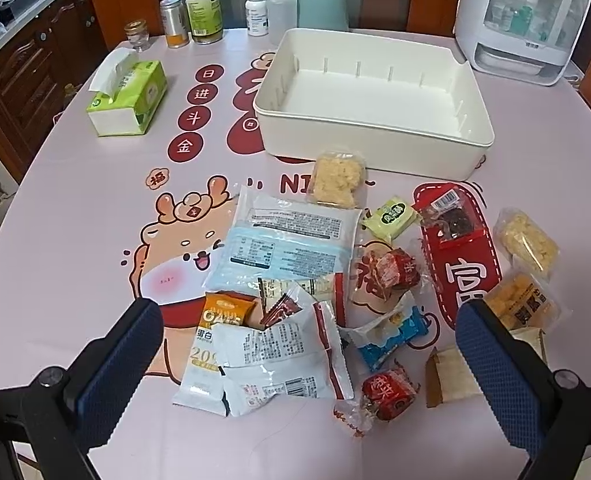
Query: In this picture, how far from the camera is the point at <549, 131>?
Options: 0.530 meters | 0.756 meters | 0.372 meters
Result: 0.530 meters
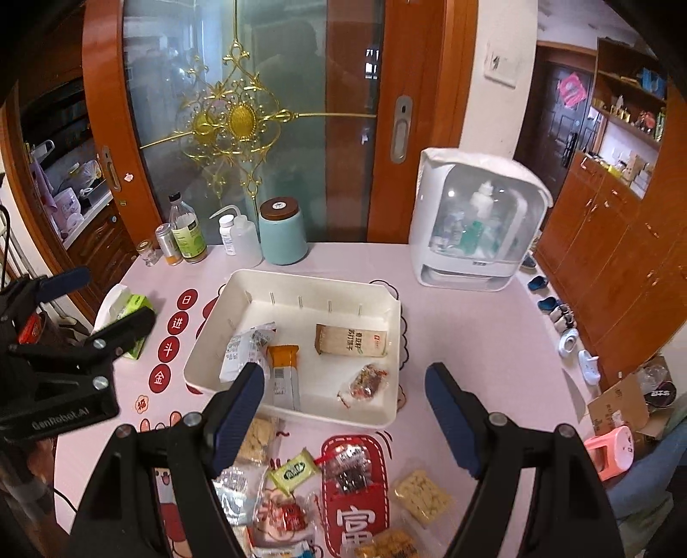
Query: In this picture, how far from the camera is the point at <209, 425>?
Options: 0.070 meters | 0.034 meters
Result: 0.070 meters
